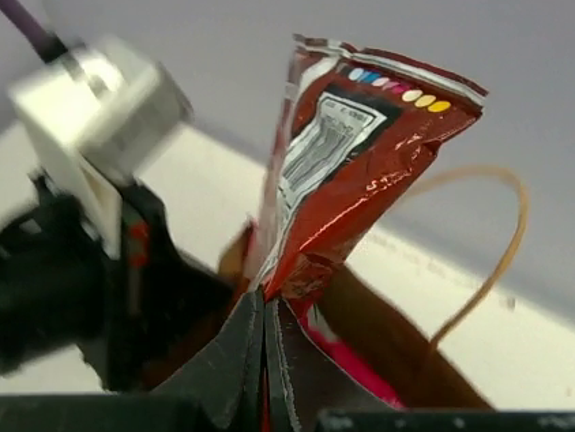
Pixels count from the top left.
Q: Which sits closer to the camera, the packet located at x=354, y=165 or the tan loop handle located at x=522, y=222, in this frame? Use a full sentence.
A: Between the packet located at x=354, y=165 and the tan loop handle located at x=522, y=222, the lens is nearest to the packet.
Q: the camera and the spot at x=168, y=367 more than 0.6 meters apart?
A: no
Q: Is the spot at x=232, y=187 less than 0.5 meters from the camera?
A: no
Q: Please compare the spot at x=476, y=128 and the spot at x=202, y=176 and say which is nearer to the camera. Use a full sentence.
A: Looking at the spot at x=476, y=128 and the spot at x=202, y=176, the camera sits closer to the spot at x=476, y=128.
